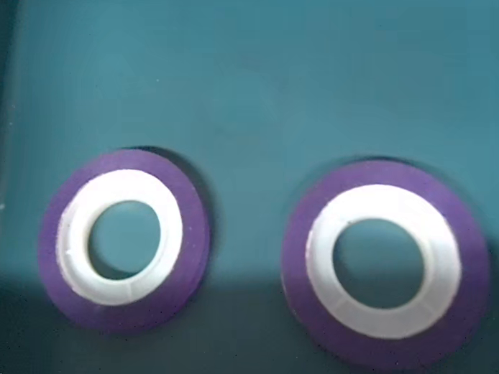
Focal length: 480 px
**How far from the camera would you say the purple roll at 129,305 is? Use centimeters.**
It's 14.1 cm away.

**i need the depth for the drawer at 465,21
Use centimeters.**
Estimated at 16.0 cm.

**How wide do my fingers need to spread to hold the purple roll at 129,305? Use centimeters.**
Around 5.3 cm across.

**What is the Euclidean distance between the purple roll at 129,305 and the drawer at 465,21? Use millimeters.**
Looks like 138 mm.

